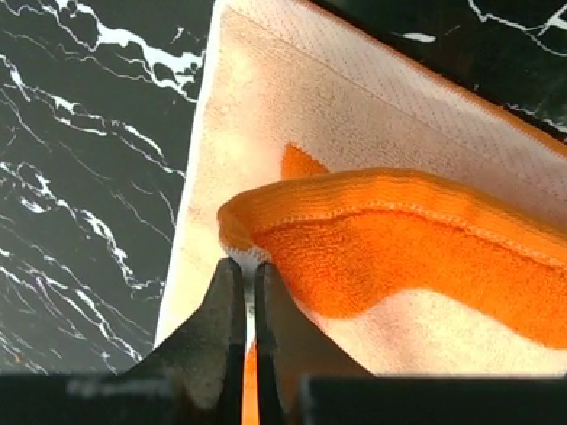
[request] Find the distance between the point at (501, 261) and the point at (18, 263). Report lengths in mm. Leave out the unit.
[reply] 435
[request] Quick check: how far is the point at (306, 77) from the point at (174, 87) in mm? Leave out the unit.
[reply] 76
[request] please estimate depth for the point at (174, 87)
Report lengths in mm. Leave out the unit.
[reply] 257
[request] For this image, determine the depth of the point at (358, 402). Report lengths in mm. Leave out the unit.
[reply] 34
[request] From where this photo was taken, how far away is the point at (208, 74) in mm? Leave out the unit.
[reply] 235
